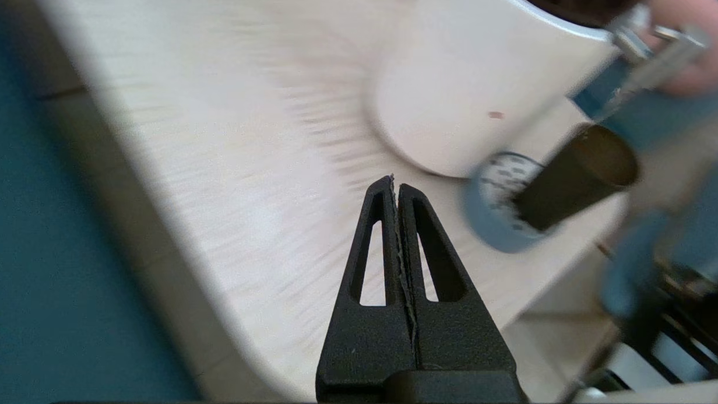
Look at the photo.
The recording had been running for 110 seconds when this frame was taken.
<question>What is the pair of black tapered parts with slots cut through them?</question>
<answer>They are the two fingers of the gripper.</answer>
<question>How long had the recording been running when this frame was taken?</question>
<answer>It had been running for 110 seconds.</answer>
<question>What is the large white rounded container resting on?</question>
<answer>On the pale tabletop.</answer>
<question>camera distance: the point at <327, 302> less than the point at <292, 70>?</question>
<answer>yes</answer>
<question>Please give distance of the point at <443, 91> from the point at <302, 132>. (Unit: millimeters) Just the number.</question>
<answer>187</answer>
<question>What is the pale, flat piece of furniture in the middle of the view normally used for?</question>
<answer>It is a table, normally used for putting things on.</answer>
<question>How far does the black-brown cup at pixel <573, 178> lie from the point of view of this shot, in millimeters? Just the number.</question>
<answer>376</answer>
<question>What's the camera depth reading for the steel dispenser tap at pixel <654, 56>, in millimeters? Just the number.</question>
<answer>318</answer>
